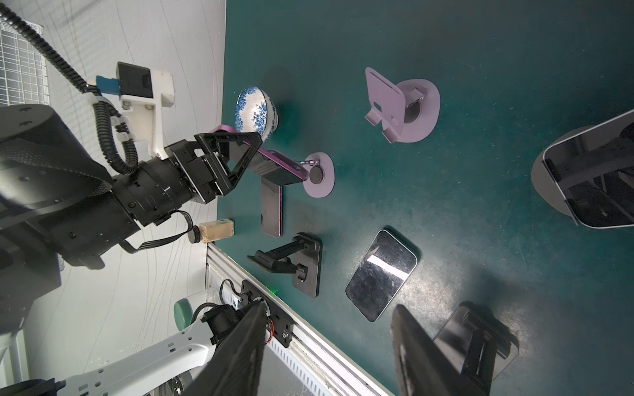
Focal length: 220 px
From the lens, the phone at (x=274, y=166) is about 329mm away.
Of the stand at (x=320, y=176) and point (x=175, y=70), the shallower in depth is the stand at (x=320, y=176).
In the comparison between point (x=124, y=182) and point (x=542, y=147), the closer to the camera is point (x=124, y=182).
The z-distance from the camera to point (x=157, y=312) is 669mm.
The estimated depth of point (x=249, y=200) from the camera is 597mm.
The camera's distance to point (x=307, y=115) is greater than its distance to point (x=580, y=54) by 230mm.
